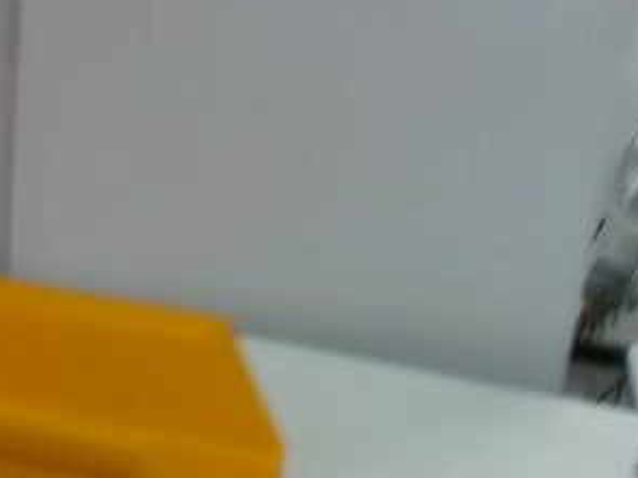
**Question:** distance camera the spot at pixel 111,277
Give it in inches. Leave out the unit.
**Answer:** 36.2

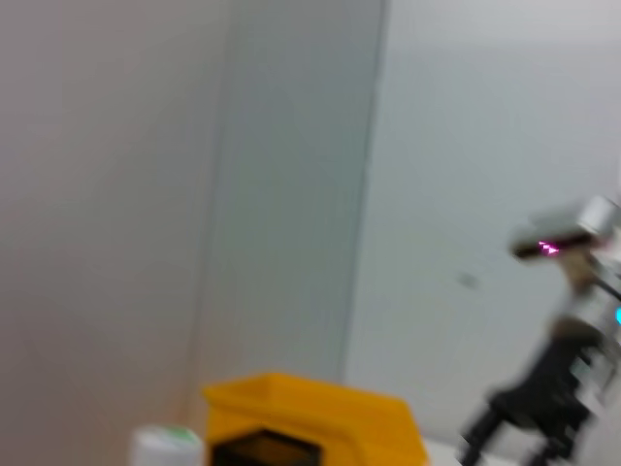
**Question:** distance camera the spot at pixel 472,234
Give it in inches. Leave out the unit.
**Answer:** 37.8

